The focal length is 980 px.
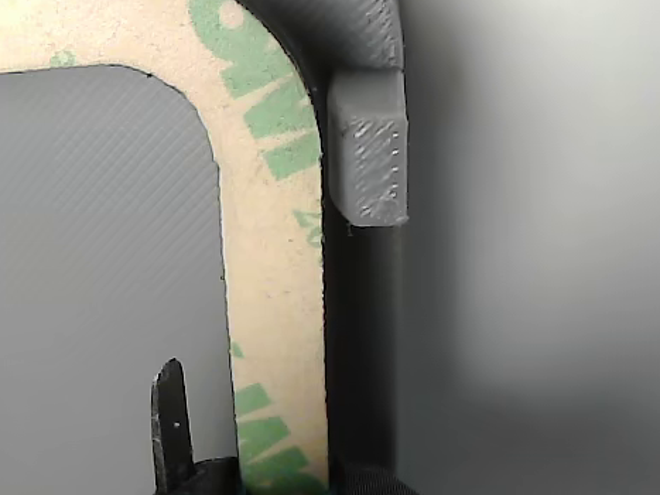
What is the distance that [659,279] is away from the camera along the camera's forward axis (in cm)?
18.4

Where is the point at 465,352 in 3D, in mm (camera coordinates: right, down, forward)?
(27, 21, 193)

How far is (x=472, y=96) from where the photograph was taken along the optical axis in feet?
0.560

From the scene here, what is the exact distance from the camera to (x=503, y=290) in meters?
0.187

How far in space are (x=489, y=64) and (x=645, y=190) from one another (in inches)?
1.53

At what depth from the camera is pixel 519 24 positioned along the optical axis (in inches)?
6.47

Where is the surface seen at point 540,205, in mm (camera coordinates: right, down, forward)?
(39, -8, 179)

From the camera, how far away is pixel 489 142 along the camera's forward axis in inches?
6.85

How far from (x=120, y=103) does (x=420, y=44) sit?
5.9cm

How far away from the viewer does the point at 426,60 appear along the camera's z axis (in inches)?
6.62

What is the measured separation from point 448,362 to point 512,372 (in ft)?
0.044

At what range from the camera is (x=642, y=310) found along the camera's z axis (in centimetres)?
18.7

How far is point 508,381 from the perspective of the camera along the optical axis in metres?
0.195

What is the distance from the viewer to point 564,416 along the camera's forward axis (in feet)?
0.651

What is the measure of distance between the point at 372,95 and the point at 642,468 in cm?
13.3

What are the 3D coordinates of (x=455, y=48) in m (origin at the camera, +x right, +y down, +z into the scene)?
(0.022, -0.035, 0.167)

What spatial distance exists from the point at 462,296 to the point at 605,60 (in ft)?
0.177

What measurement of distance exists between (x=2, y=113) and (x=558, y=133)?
0.097 metres
